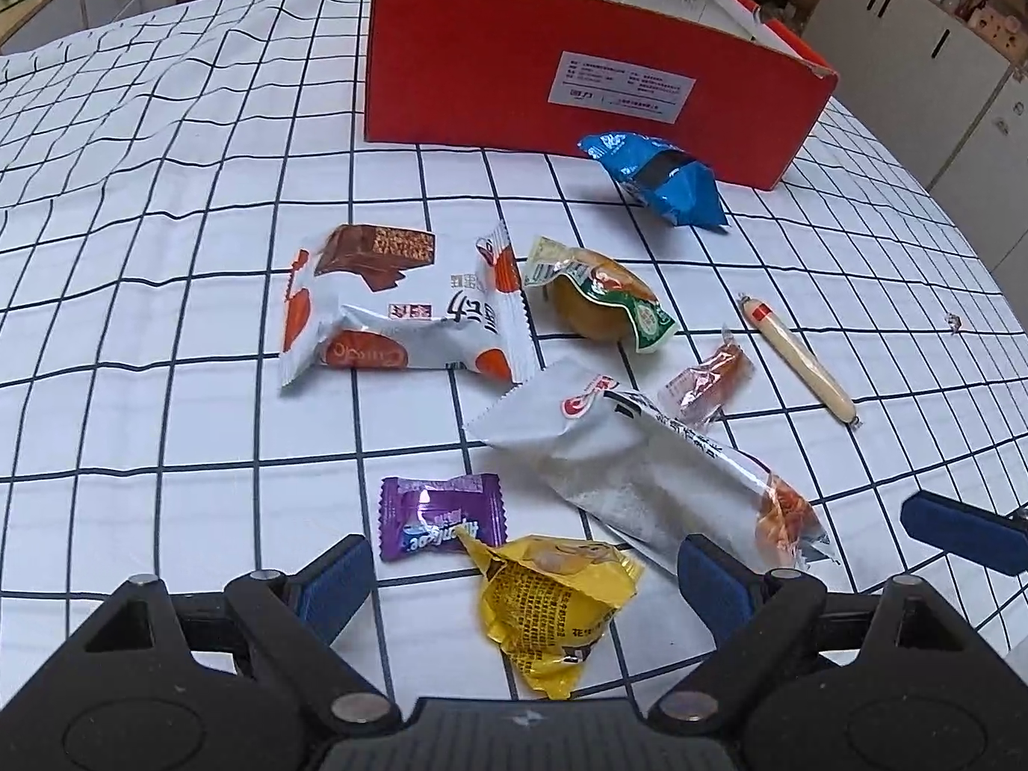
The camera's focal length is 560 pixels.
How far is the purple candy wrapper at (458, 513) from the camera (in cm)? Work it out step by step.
True size ~ 4.1 cm
Edge pixels: (379, 519), (503, 511)
Size in the image = sqrt((503 - 379)**2 + (519 - 511)**2) = 124 px
Distance from the camera = focal length * true size / size in the image = 560 * 4.1 / 124 = 18.5 cm
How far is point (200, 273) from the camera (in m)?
0.212
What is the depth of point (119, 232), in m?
0.214
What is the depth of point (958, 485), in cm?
24.2
